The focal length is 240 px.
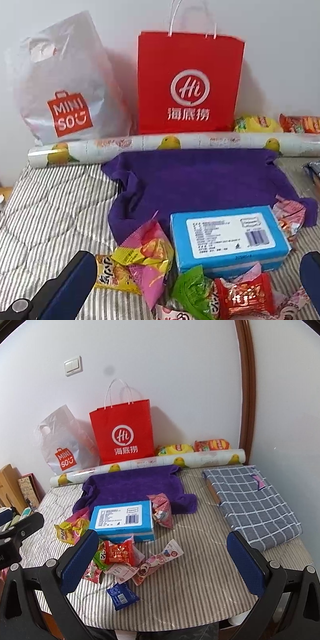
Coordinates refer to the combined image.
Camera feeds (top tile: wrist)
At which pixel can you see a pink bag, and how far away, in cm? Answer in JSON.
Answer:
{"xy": [290, 216], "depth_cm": 32.5}

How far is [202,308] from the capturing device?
0.245m

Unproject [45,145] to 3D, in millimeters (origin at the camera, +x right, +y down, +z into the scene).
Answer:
(-271, -38, 526)

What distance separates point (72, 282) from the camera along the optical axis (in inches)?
3.27

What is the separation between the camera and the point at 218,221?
1.070 ft

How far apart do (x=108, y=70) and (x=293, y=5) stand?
535mm

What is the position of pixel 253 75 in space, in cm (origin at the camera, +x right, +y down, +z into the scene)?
(25.9, -25.0, 63.6)

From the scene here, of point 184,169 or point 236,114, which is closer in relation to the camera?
point 184,169

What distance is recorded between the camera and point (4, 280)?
11.66 inches

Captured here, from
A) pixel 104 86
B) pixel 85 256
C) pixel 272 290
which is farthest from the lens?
pixel 104 86

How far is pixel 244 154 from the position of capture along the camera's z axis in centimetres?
53.1

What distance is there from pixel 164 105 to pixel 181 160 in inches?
5.12

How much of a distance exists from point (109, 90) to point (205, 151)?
0.251 metres

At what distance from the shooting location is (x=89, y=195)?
1.516 feet

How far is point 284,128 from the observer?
2.152 ft

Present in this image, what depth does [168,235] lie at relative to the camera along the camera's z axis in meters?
0.348

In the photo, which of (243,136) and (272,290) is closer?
(272,290)

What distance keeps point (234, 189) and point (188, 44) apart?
0.317 m

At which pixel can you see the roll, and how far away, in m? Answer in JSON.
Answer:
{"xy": [194, 143], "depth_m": 0.532}
